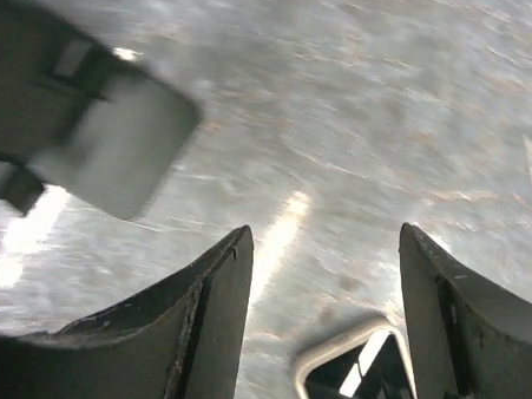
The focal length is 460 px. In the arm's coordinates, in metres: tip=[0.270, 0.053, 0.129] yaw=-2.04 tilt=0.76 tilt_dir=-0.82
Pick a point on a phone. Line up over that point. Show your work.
Phone: pixel (354, 381)
Going straight down, the gripper lands at: (260, 173)
Gap right in the image ≈ 0.056 m
Gap up in the image ≈ -0.140 m
Image right, in the arm's axes = (cos(yaw), sin(yaw)) = (cos(-2.04), sin(-2.04)) = (-0.452, -0.892)
Image up, in the arm's axes = (-sin(yaw), cos(yaw)) = (0.892, -0.452)
Move = gap right · image right + gap up · image up = 0.056 · (-0.452, -0.892) + (-0.140) · (0.892, -0.452) = (-0.150, 0.013) m
New position = tip + move = (0.270, 0.053) + (-0.150, 0.013) = (0.120, 0.066) m
Length of the move = √((-0.150)² + 0.013²) = 0.151 m
Lined up to begin with (within 0.02 m)? 0.151 ≥ 0.02, so no
